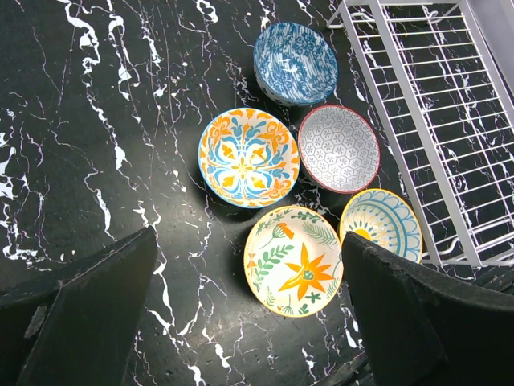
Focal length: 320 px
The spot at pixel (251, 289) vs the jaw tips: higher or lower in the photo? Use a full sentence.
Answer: In the photo, the spot at pixel (251, 289) appears lower than the jaw tips.
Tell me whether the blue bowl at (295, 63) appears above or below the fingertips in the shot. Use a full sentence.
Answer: In the shot, the blue bowl at (295, 63) is above the fingertips.
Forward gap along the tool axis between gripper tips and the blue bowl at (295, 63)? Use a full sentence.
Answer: The axial distance from the jaws to the blue bowl at (295, 63) is 14 inches.
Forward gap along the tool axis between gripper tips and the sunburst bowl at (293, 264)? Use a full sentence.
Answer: The axial distance from the jaws to the sunburst bowl at (293, 264) is 4 inches.
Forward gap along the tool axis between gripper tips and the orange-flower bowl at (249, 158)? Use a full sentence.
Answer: The axial distance from the jaws to the orange-flower bowl at (249, 158) is 9 inches.
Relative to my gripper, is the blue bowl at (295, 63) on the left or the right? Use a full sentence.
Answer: Measured against the claw, the blue bowl at (295, 63) lies right.
